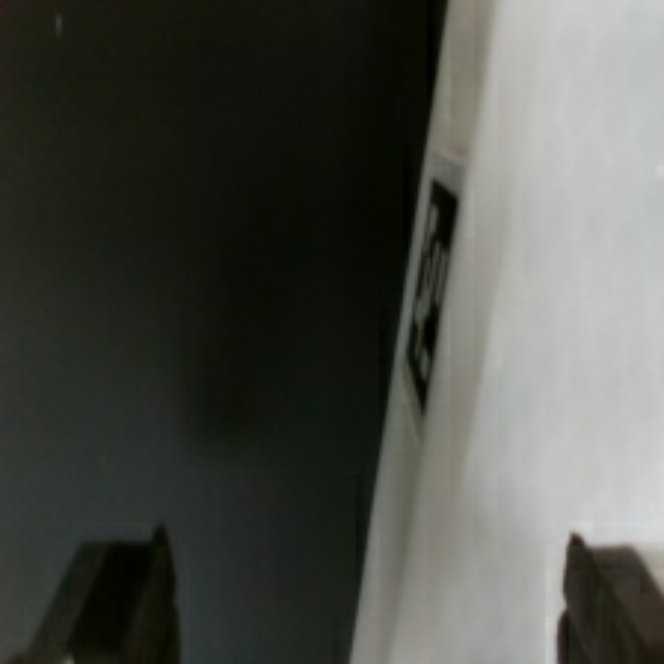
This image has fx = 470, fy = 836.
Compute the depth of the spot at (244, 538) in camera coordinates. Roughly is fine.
approx. 4 inches
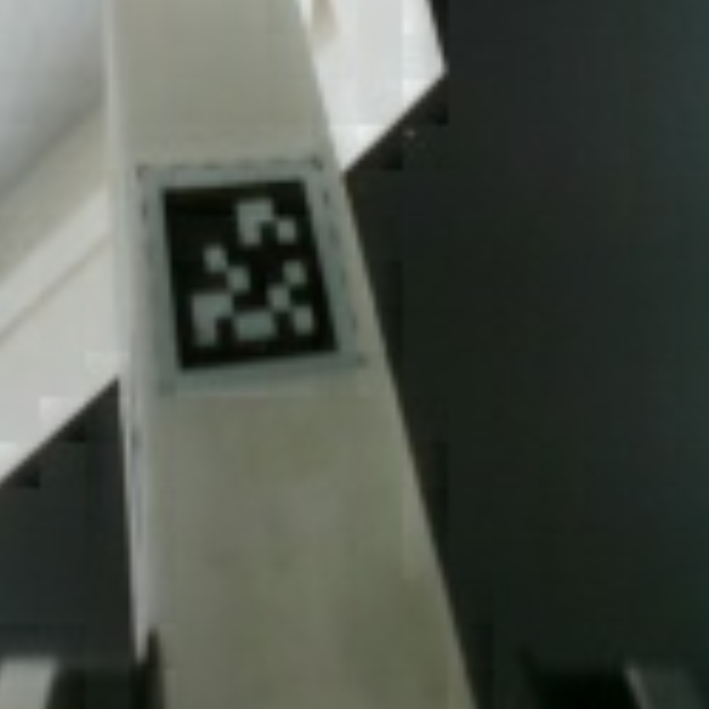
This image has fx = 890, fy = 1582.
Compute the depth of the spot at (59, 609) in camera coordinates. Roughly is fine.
approx. 11 inches
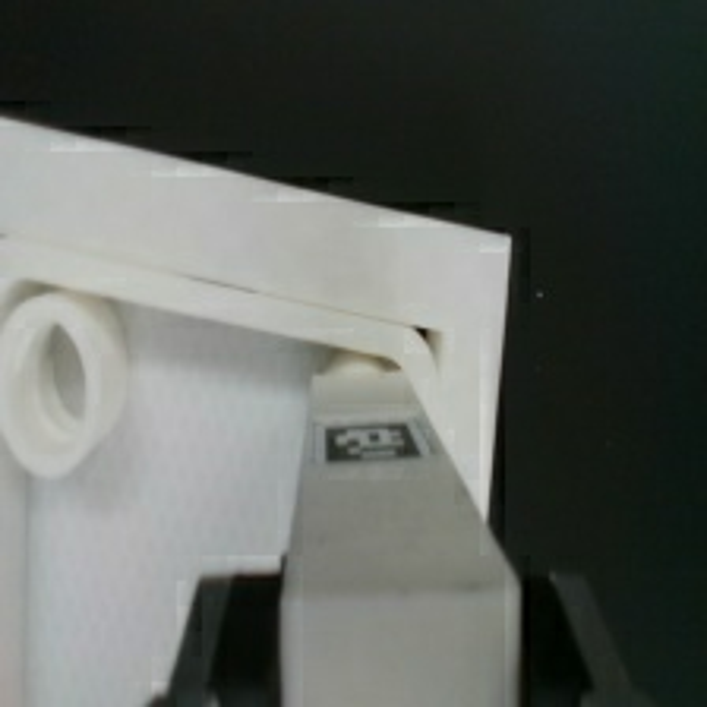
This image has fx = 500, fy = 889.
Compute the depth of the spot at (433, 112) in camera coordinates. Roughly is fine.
approx. 7 inches
